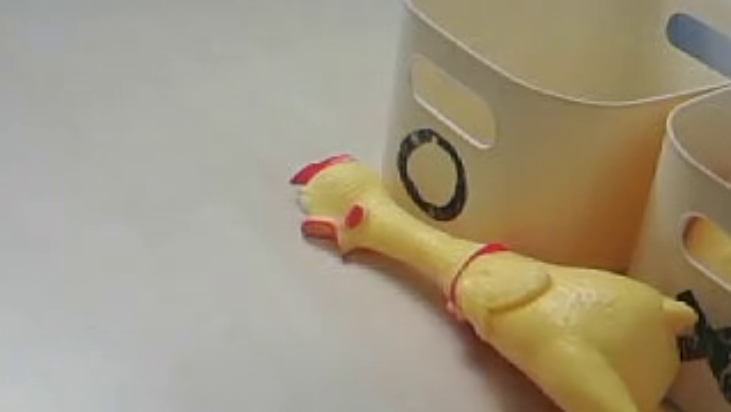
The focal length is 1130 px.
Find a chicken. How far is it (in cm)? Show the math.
Location: (594, 337)
Endpoints: (543, 390), (622, 277)
Size in pixels = sqrt((622 - 543)**2 + (390 - 277)**2) = 138 px
True size ~ 7.1 cm
Distance from the camera = focal length * true size / size in pixels = 1130 * 7.1 / 138 = 58.1 cm
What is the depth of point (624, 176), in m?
0.628
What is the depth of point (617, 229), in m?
0.655
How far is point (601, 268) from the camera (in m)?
0.676
